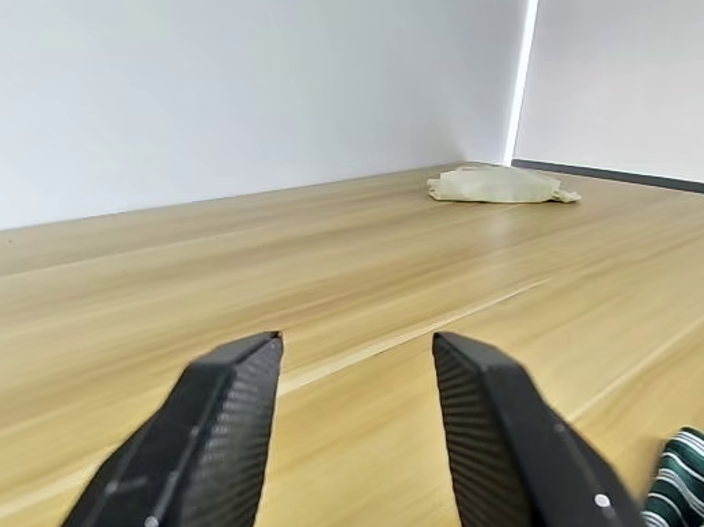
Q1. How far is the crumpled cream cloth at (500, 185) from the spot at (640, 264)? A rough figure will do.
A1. 27 cm.

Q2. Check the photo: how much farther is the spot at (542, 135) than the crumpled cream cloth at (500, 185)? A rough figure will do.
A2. 28 cm.

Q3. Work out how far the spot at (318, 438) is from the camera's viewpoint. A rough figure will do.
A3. 22 cm.

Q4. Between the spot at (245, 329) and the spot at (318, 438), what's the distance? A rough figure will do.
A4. 13 cm.

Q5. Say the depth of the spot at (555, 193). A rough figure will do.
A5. 64 cm.

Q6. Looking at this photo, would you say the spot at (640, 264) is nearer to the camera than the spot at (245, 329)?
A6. No.

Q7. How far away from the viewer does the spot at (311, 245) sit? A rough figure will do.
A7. 49 cm.

